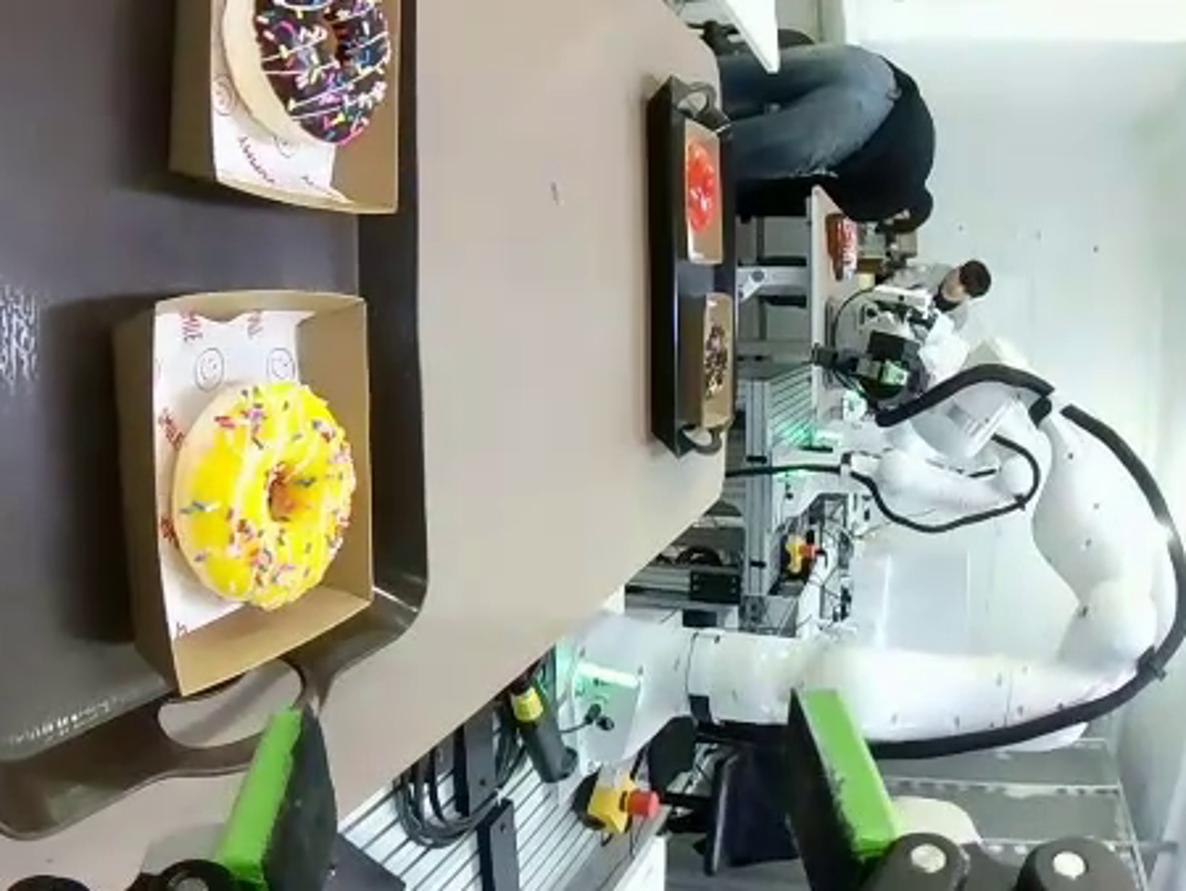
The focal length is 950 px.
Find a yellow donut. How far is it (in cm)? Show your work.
Position in the image: (262, 494)
Opposite edges: (262, 383), (262, 607)
Size in pixels = 607 − 383 = 224 px
Actual size ≈ 9.1 cm
Distance from the camera = focal length × actual size ÷ size in pixels = 950 × 9.1 ÷ 224 = 38.6 cm
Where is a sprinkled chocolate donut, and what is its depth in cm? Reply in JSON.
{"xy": [322, 35], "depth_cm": 36.8}
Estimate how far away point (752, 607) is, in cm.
284.7
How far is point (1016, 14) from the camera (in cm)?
422.2
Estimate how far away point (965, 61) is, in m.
4.395
